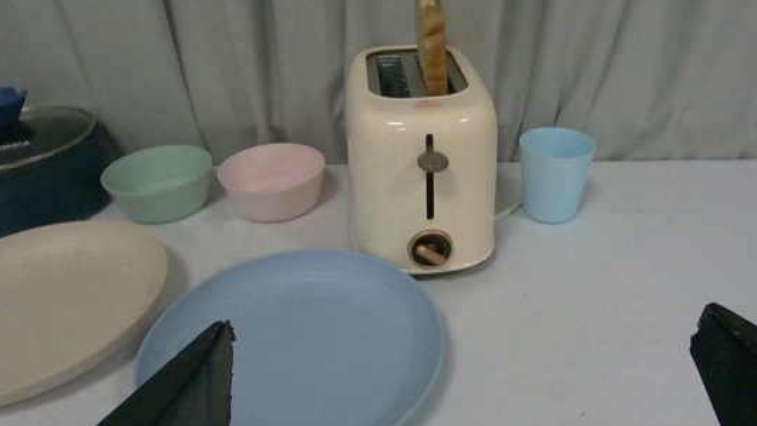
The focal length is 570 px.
Operator: If the end effector travels 18 in straight along where it's pointed, does it stop short of the blue plate located at (x=339, y=348)? Return JSON.
Robot: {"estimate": false}
Operator: what in-plane offset gets the end effector aligned with the blue plate located at (x=339, y=348) in the wrist cam view
Use inches. Return JSON. Positive means left and up.
Robot: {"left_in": 2.1, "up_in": -10.1}
